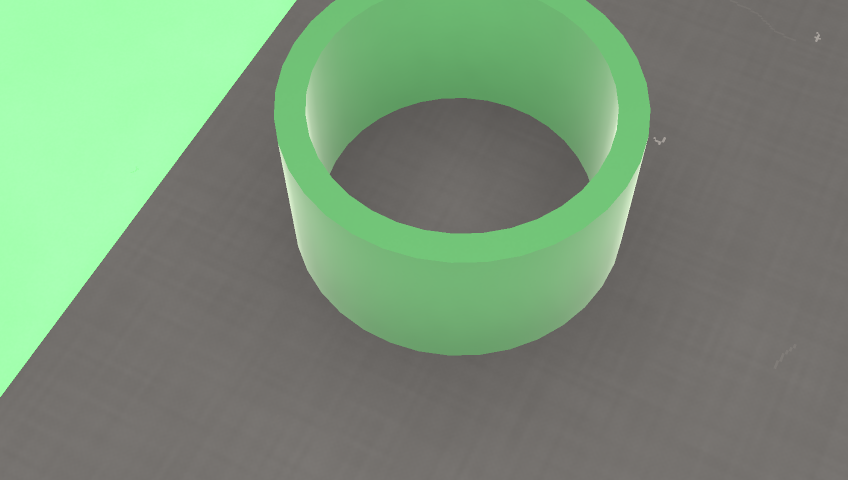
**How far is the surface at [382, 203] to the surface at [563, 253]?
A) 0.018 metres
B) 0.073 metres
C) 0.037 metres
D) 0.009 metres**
B)

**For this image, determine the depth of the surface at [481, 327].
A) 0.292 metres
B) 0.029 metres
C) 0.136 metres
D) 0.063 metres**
A)

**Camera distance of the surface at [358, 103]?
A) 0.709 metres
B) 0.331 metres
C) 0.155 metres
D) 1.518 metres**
B)

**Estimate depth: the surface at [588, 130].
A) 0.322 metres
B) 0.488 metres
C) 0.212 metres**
A)

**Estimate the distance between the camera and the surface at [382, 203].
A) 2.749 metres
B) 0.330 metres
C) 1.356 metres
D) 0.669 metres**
B)

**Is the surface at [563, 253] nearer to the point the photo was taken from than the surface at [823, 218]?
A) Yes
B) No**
A)

